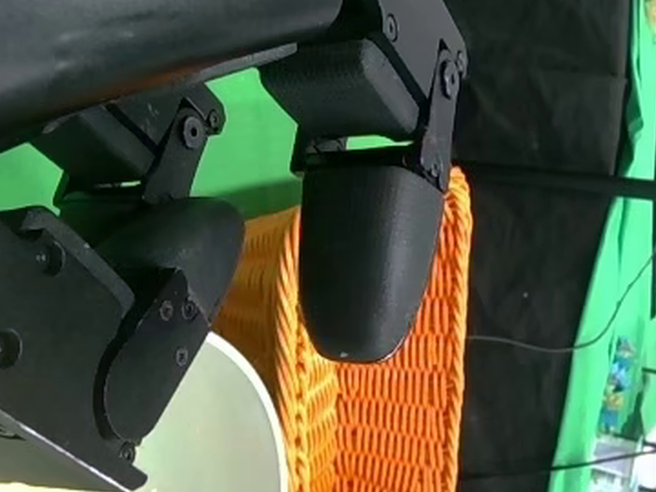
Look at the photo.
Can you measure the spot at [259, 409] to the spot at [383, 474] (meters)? 0.245 m
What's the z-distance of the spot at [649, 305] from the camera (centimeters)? 114.3 cm
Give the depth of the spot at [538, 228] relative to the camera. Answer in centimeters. 91.9 cm
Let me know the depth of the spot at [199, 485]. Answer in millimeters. 311 mm
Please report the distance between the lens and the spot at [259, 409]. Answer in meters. 0.281 m
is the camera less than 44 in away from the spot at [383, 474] Yes
